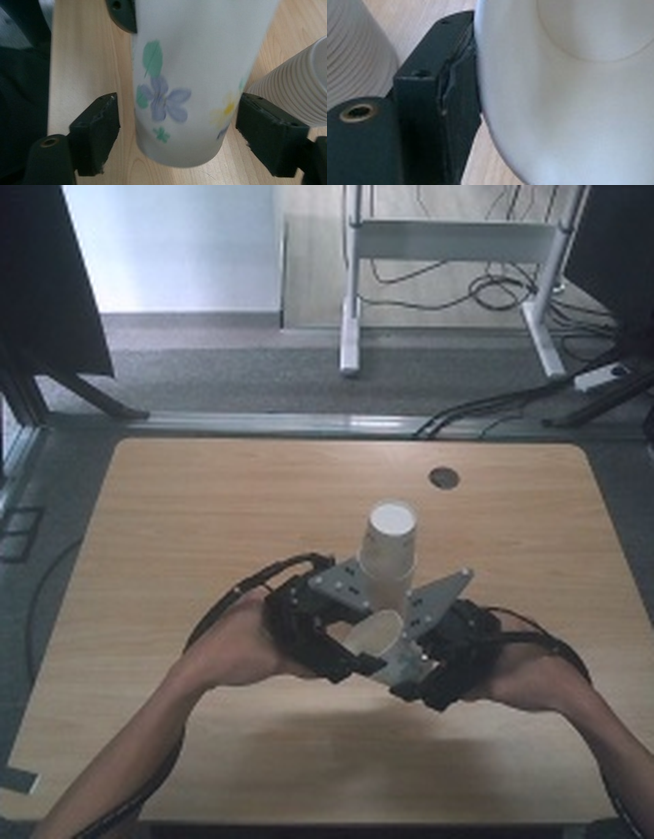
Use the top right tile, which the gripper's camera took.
Prompt: Please compute the straight-line distance between the surface at (528,152) and the paper cup at (590,37).
Response: Roughly 1.7 in in a straight line.

Prompt: Measure the straight-line distance from the surface at (368,127) to the surface at (394,114).
Response: 0.2 in

Prompt: Which one's further back, the surface at (540,164) or the surface at (368,127)?
Response: That would be the surface at (540,164).

Prompt: Does the surface at (394,114) lie farther from the camera than the surface at (634,8)?
Response: no

Prompt: How far from the camera would you say the paper cup at (590,37) is?
Response: Somewhere near 4.8 in.

